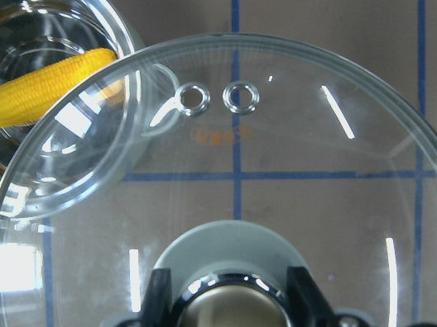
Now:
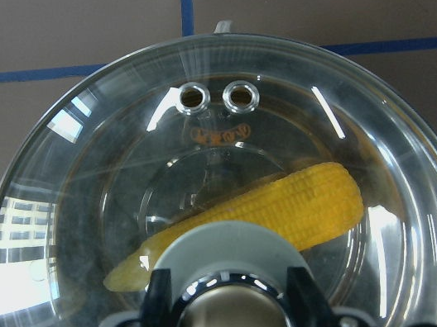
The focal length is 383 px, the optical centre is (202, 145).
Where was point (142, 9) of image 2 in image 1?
out of view
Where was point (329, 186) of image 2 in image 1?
[89, 51]
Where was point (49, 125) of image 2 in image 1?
out of view
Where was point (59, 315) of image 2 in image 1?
out of view
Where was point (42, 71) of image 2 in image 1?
out of view
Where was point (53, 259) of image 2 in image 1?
out of view
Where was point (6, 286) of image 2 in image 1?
out of view
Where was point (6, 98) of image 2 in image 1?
out of view
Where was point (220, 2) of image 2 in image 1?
out of view
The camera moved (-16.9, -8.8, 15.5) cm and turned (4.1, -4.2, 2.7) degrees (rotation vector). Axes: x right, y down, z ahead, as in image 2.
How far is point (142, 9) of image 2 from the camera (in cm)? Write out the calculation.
Same point in image 1: out of view, so can't triangulate
Depth ≈ 33.8 cm
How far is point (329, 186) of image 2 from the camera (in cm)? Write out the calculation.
Same point in image 1: (89, 51)
Lens distortion: small
Without the rotation = (89, 51) rotated by (-4.1, 4.2, -2.7) degrees = (117, 86)
Shift in x = 117 − 329 = -212 px
Pixels from centre = 117 − 202 = -85 px
Depth = (focal length × move right − pixels from centre × move ahead) / shift = (383 × (-16.9) − (-85) × 15.5) / (-212) = (-6472.7 − (-1317.5)) / (-212) = -5155.2 / (-212) = 24.3 cm
